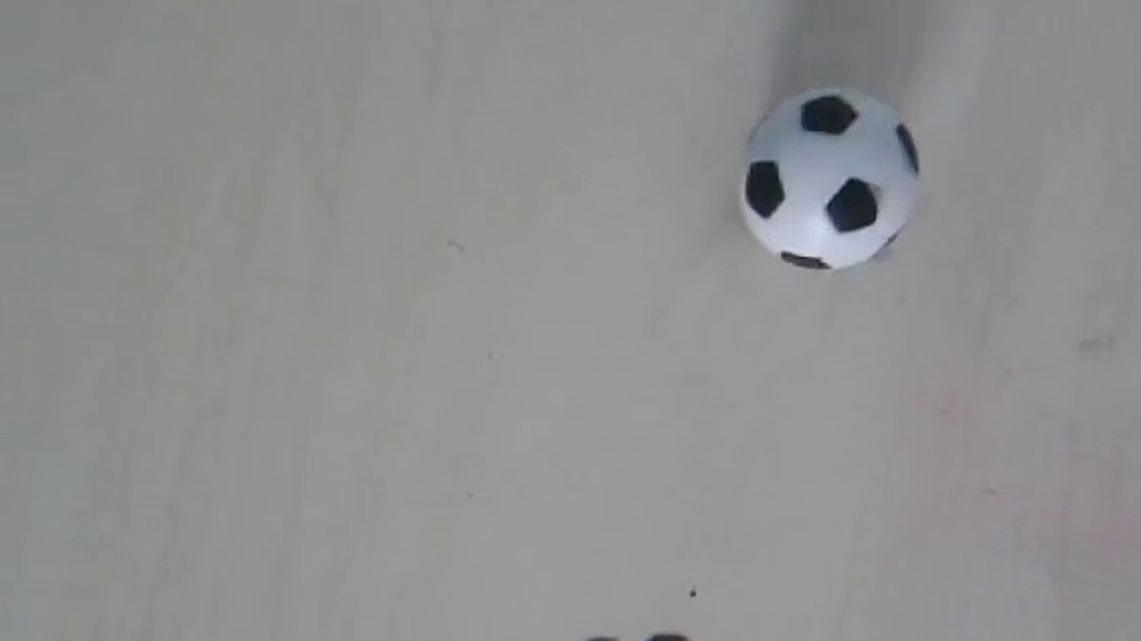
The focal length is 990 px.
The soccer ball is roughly three centimetres across.
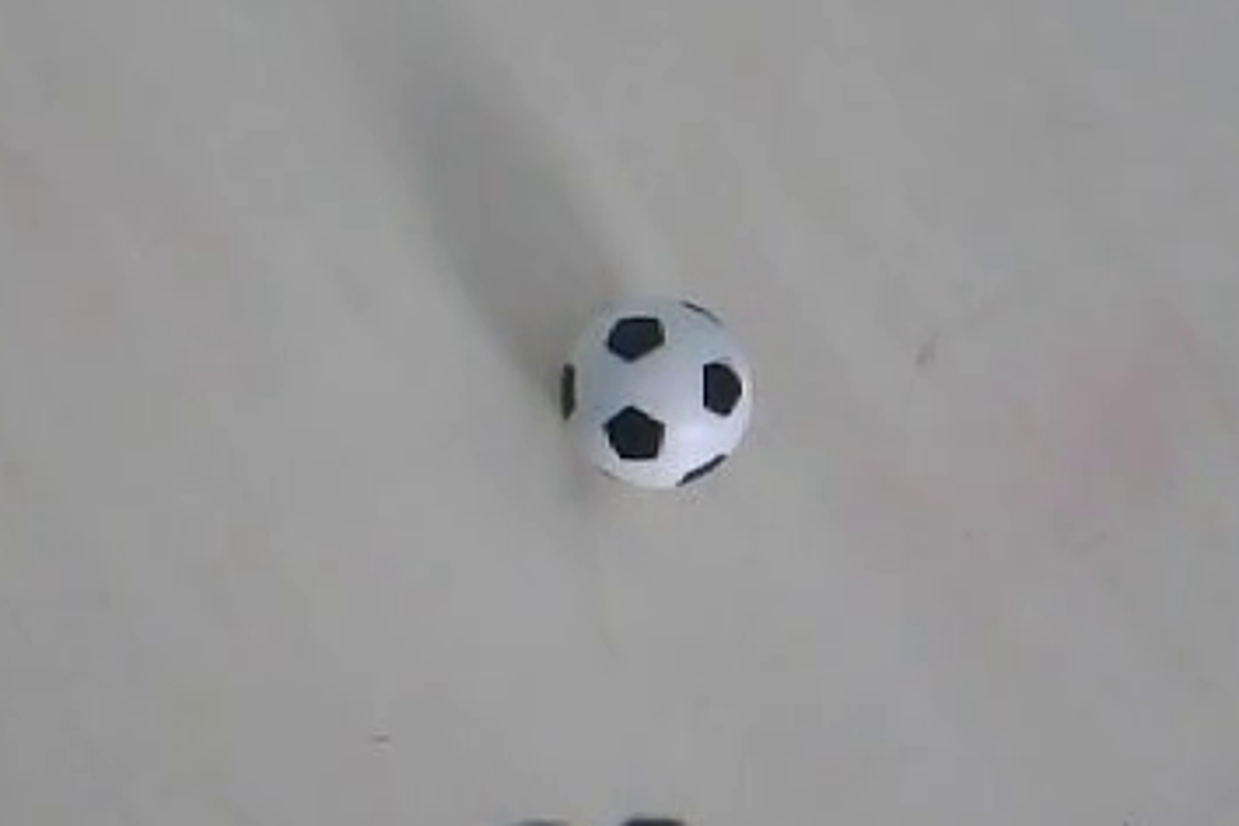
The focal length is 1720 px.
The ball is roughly four centimetres across.
